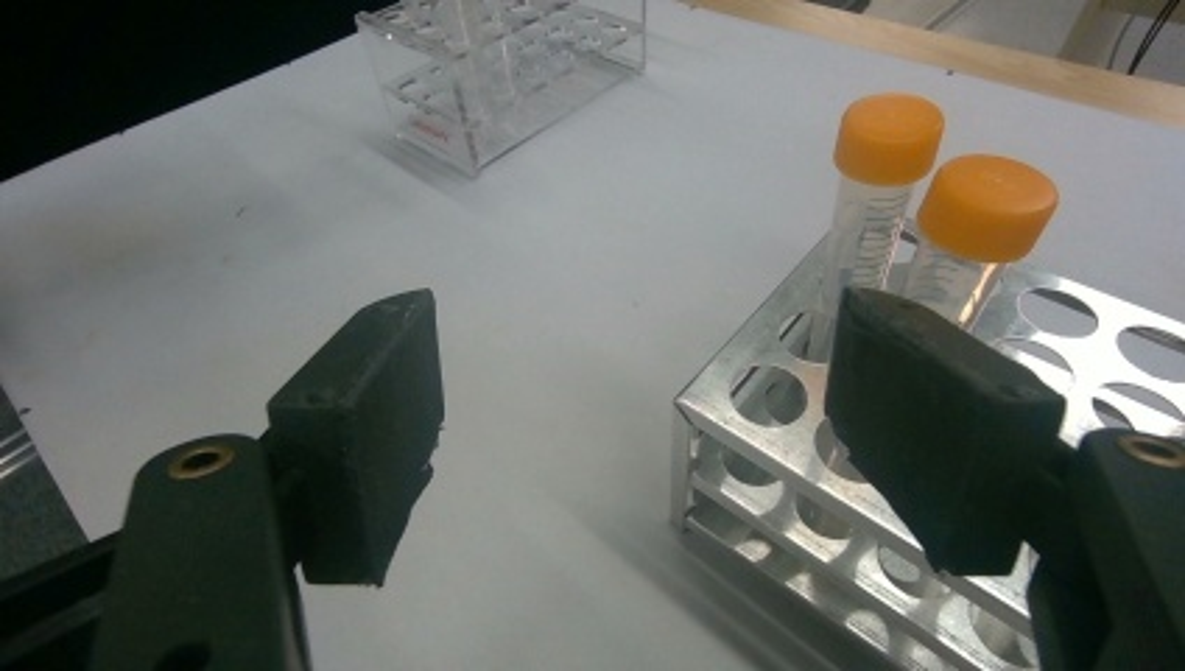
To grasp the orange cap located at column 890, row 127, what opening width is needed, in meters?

0.019 meters

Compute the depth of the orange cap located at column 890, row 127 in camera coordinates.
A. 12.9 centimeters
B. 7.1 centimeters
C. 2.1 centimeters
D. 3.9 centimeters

A.

